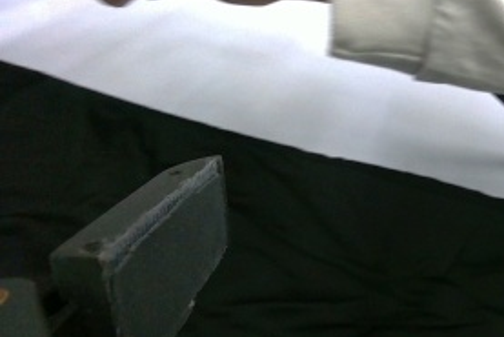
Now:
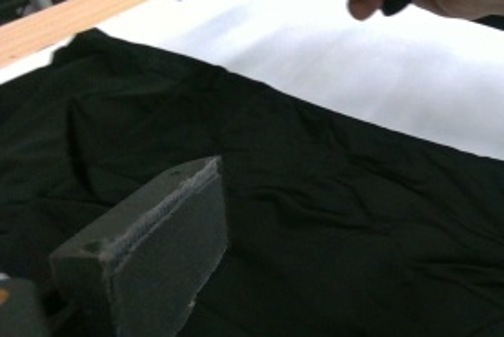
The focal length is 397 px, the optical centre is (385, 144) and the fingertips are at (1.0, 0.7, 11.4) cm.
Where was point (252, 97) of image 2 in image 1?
[24, 90]
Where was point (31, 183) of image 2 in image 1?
out of view
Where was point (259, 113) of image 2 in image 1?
[30, 113]
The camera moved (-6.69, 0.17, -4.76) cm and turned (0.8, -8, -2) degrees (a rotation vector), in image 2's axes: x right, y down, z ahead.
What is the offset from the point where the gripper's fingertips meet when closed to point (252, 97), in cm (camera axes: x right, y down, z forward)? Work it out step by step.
Same point in image 1: (24, 90)
Lens distortion: small
Corrected for the turn = (24, 90) rotated by (-0.8, 8, 2) degrees = (117, 91)
Parallax in x = 117 − 252 = -135 px
Pixels from centre = 117 − 385 = -268 px
Depth = (focal length × move right − pixels from centre × move ahead) ÷ parallax = (397 × (-6.69) − (-268) × (-4.76)) ÷ (-135) = (-2655.93 − 1275.68) ÷ (-135) = -3931.61 ÷ (-135) = 29.1 cm
Right of the camera = (x − centre x) × depth ÷ focal length = (252 − 385) × 29.1 ÷ 397 = -9.7 cm
Down from the camera = (y − centre y) × depth ÷ focal length = (97 − 144) × 29.1 ÷ 397 = -3.4 cm
Offset = (right, down, depth) − fingertips = (-9.7, -3.4, 29.1) − (1.0, 0.7, 11.4) = (-10.7, -4.1, 17.7) cm
Between the fingers? no
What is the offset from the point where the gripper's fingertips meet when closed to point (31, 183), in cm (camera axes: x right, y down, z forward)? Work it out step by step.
Same point in image 1: out of view, so can't triangulate
Depth by eye ≈ 20.4 cm
Right of the camera ≈ -18.4 cm
Down from the camera ≈ 2.0 cm
Offset = (right, down, depth) − fingertips = (-18.4, 2.0, 20.4) − (1.0, 0.7, 11.4) = (-19.4, 1.3, 9.0) cm
Between the fingers? no
